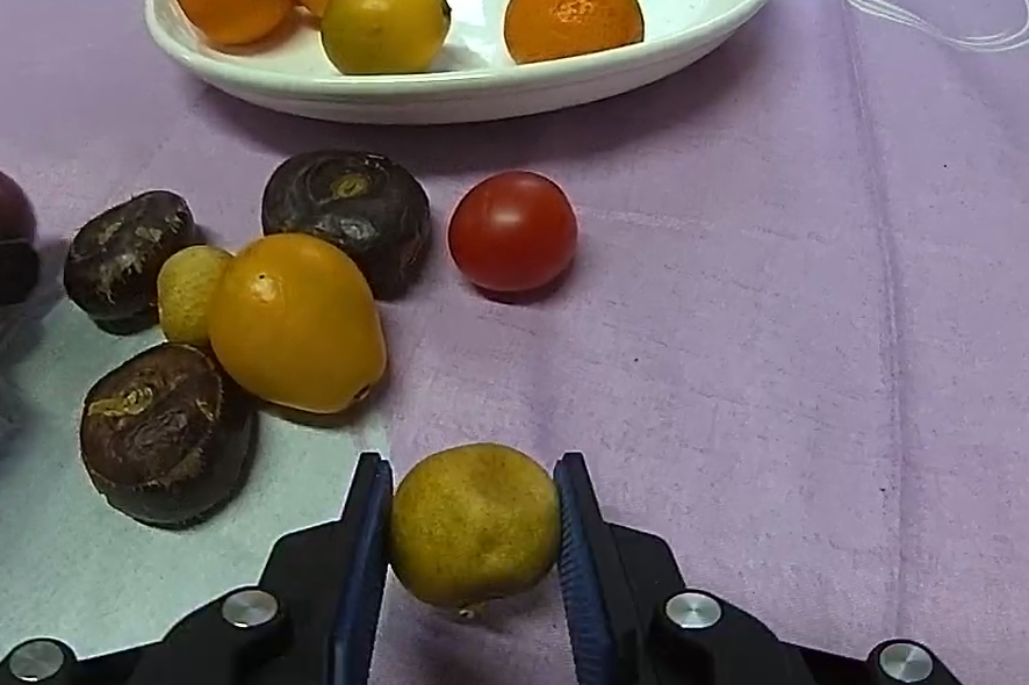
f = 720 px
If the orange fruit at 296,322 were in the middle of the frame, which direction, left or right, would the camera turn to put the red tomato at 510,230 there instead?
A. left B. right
B. right
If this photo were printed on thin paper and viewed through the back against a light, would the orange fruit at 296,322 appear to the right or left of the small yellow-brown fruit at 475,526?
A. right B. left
A. right
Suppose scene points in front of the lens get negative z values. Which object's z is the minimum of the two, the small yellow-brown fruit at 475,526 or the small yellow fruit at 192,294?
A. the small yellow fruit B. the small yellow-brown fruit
A. the small yellow fruit
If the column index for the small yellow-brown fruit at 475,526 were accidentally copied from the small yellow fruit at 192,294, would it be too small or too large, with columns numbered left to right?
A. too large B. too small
B. too small
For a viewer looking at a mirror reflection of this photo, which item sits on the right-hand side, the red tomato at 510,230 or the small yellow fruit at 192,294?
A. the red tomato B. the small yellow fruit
B. the small yellow fruit
